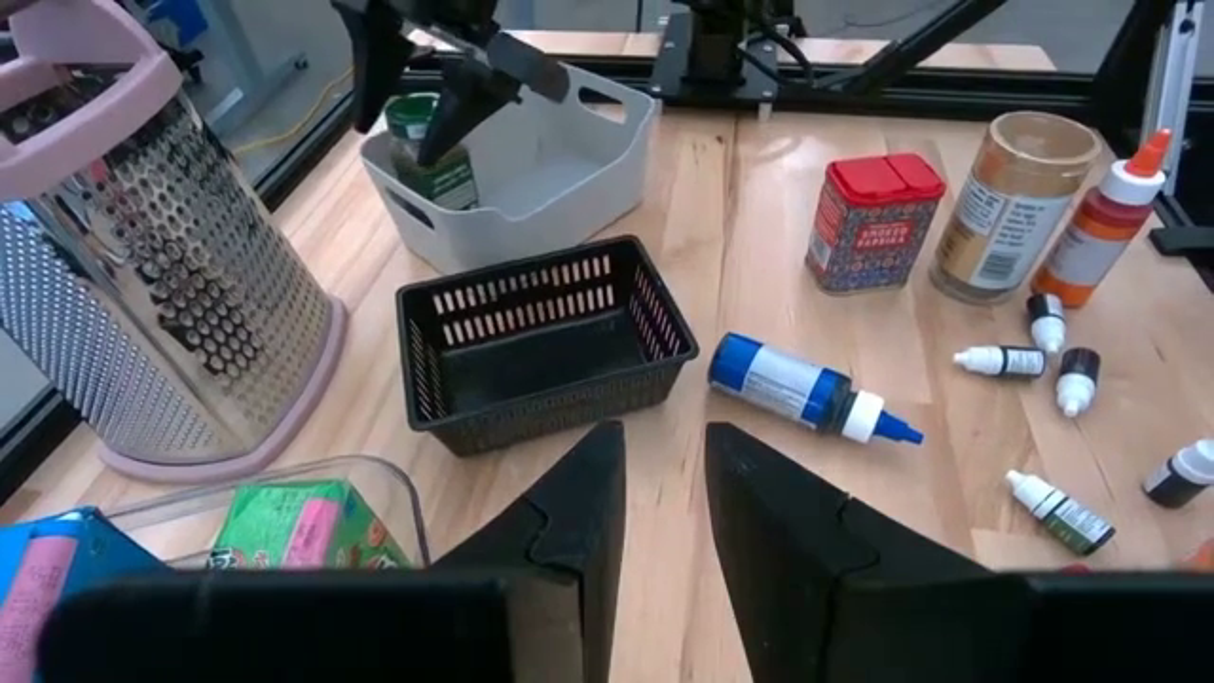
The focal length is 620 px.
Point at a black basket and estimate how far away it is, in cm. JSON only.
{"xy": [551, 344], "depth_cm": 41.1}
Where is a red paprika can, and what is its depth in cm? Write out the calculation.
Pixel: (882, 190)
Edge pixels: (858, 292), (890, 157)
Span in the image = √((890 - 858)² + (292 - 157)²) = 139 px
Real span ≈ 9.2 cm
Depth = focal length × real span / span in the image = 620 × 9.2 / 139 = 41.0 cm
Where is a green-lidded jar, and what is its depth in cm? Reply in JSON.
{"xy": [444, 181], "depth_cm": 44.9}
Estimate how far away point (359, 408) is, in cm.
38.3
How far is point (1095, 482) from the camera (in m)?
0.33
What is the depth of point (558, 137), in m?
0.53
